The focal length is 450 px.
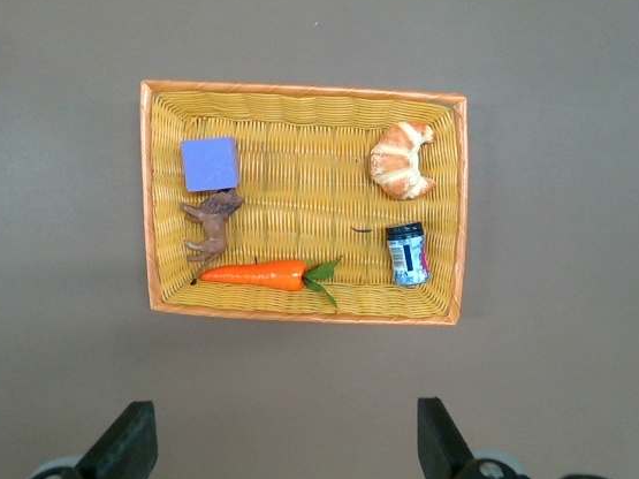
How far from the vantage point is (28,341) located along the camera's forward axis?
0.62 metres

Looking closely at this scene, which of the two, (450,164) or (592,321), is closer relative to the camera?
(450,164)

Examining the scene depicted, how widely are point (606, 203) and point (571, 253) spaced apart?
0.08 m

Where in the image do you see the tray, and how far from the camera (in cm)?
[455, 196], 55.9 cm

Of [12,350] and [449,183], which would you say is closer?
[449,183]

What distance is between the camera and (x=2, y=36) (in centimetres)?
58.8

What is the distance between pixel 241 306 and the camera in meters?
0.56

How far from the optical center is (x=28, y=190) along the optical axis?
1.988 ft

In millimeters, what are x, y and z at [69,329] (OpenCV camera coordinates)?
(-353, 128, 623)

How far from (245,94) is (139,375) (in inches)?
16.32

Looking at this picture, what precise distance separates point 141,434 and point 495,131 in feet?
1.93

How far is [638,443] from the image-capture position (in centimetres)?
64.0

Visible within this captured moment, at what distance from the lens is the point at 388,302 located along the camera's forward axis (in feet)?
1.93

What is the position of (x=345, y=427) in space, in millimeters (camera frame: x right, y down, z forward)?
(38, 270, 635)

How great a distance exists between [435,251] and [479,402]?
23.4 cm

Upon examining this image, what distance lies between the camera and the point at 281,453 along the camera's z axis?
63.8 cm

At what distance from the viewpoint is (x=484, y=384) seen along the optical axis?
2.072 ft
